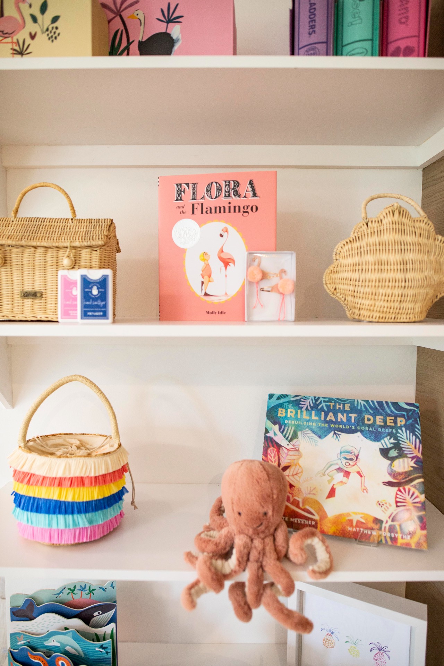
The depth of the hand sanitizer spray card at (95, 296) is 92.5 centimeters.
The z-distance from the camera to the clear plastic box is 99.6 centimeters.
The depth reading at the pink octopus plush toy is 88.6 centimeters.
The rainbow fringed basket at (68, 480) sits 94.0 centimeters from the camera.
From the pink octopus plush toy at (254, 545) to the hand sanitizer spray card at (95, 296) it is 50.8 centimeters.
